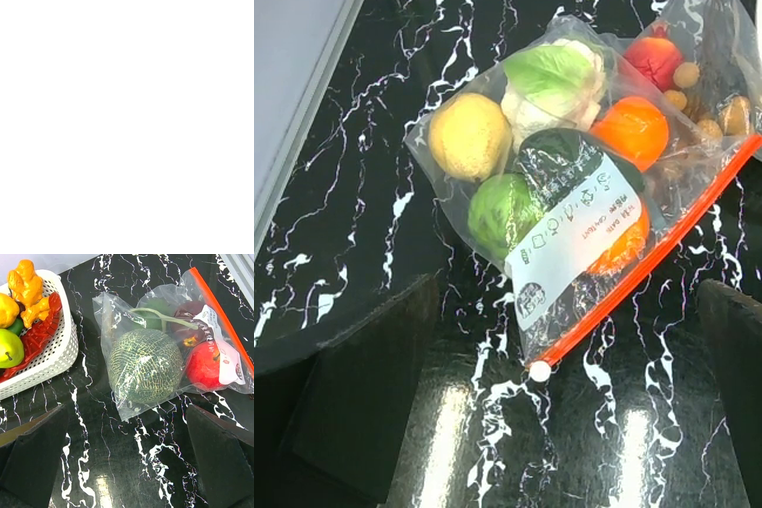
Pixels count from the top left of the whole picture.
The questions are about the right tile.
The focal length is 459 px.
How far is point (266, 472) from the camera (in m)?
0.07
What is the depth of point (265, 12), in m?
0.42
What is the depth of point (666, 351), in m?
0.40
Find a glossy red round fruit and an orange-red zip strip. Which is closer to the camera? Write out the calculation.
Glossy red round fruit: pixel (653, 59), depth ≈ 41.8 cm
Orange-red zip strip: pixel (663, 247), depth ≈ 36.6 cm
Depths: 36.6 < 41.8
Closer to the camera: orange-red zip strip
